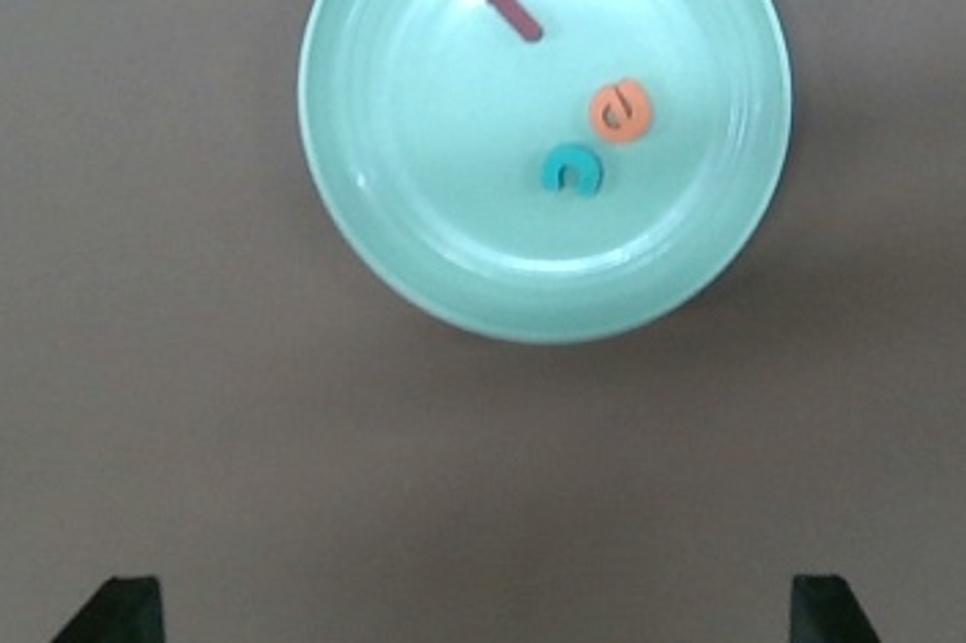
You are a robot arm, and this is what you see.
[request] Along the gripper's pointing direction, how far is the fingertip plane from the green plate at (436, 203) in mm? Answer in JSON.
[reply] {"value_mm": 292}
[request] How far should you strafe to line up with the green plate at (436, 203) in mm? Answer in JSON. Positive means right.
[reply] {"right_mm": -38}
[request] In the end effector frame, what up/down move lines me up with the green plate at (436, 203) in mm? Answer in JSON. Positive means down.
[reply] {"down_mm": -34}
